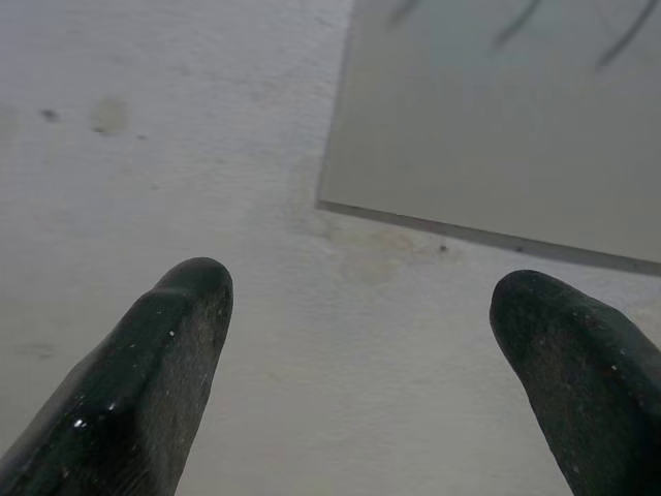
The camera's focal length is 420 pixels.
If I'm looking through this camera, how far away is the point at (537, 316) (inches)? No need to be exact. Answer in a sentence.
=> It's about 3 in away.
Checking: how far is the point at (253, 435) from my camera right now (inches)? No need to be exact. Tell me briefly.
=> Roughly 14 in.
what is distance of the point at (119, 27) to the camera
Report lengths in inches. No need to be exact. Answer in a sentence.
=> The camera is 10 in from the point at (119, 27).
Estimate the distance from the camera to the point at (447, 32). Report lengths in inches. No need to be exact. Tell me briefly.
=> 10 in.
distance from camera to the point at (416, 181) (inches)? No need to be exact. Tell me briefly.
=> Estimated at 11 in.
Where along the depth axis is the point at (290, 211), counting from the camera (inches)? No need to be exact. Answer in a sentence.
=> Its depth is about 11 in.
